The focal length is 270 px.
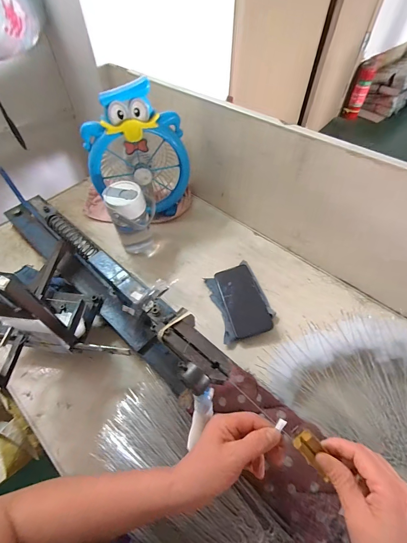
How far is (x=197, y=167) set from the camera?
721mm

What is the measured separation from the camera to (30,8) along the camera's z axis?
0.673 metres

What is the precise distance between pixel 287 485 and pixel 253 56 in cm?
179.3

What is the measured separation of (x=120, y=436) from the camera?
43.0 cm

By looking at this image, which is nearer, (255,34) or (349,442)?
(349,442)

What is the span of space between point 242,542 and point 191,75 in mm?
1502

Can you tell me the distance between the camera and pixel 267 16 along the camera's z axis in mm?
1340

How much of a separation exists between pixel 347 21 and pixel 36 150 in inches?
81.43

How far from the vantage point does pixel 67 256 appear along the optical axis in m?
0.613

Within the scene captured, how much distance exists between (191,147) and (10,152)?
2.389 feet

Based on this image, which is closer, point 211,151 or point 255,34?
point 211,151

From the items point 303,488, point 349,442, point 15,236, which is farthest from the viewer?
point 15,236

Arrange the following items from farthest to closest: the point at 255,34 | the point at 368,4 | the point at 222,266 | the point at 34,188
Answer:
the point at 368,4, the point at 255,34, the point at 34,188, the point at 222,266

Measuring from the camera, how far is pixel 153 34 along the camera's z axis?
91.7cm

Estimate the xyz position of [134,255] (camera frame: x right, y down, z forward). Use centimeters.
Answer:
(-17.2, -4.1, 67.8)

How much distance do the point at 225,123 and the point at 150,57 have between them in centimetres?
60.5

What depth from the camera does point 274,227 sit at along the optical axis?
656 mm

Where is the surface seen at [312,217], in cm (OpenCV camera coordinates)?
(23.0, -11.5, 57.3)

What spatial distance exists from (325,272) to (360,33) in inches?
94.60

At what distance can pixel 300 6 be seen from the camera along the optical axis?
1433mm

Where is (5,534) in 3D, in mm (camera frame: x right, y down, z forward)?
(-184, 245, 253)

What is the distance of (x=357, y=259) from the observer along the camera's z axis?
1.851 ft

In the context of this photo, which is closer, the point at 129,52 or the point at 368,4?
the point at 129,52
